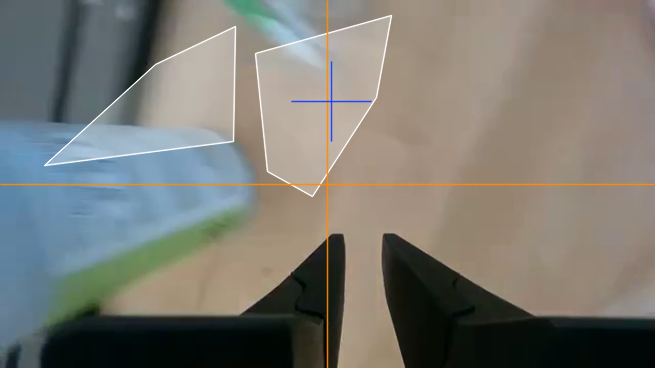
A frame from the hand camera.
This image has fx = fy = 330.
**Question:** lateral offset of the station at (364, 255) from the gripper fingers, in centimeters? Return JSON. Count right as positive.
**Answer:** {"right_cm": 2.0}

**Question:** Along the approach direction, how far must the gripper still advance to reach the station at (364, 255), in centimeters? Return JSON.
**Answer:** {"answer_cm": 15.8}

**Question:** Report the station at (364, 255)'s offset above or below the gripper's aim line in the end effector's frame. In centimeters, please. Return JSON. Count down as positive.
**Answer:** {"down_cm": 10.1}

